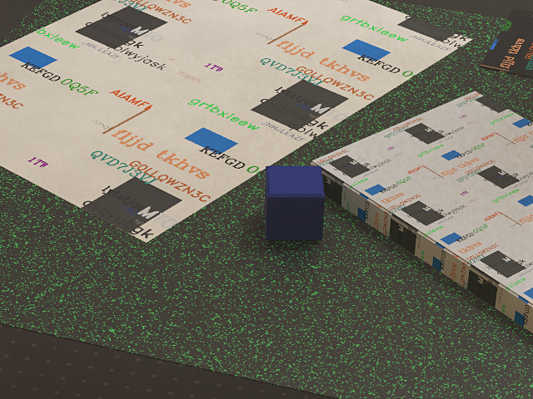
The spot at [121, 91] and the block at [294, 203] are 18cm apart.
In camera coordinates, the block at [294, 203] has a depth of 78cm.
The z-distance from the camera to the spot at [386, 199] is 80cm.
